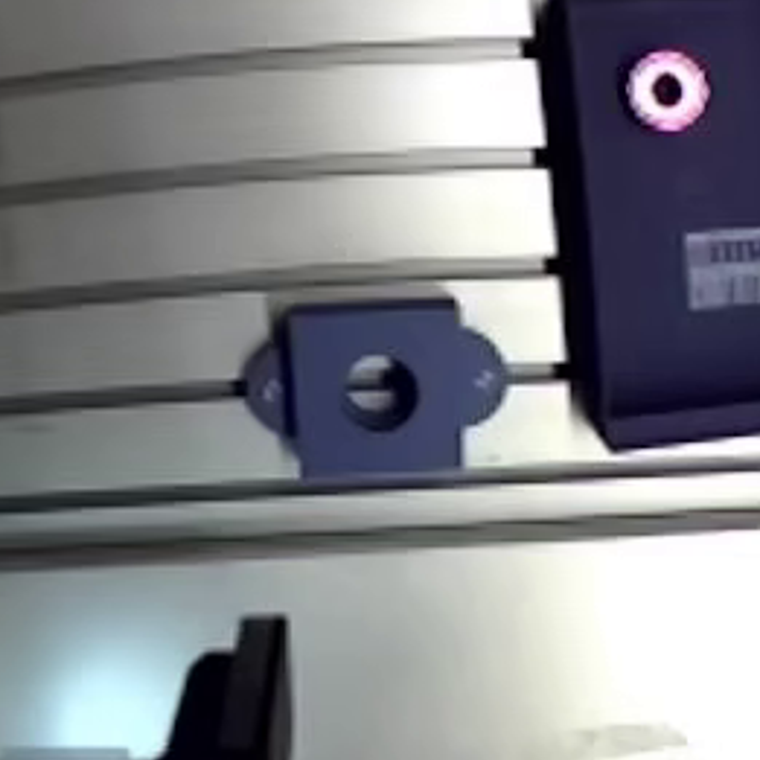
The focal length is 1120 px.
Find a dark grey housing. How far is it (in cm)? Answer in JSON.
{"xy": [318, 417], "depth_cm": 49.5}
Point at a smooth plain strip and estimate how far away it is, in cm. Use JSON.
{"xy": [592, 578], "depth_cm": 54.2}
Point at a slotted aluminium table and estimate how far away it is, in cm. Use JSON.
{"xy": [13, 246], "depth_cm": 48.8}
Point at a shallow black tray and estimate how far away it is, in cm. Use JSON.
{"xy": [714, 330], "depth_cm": 50.1}
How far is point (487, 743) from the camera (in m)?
0.574
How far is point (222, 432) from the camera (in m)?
0.522
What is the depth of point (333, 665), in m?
0.555
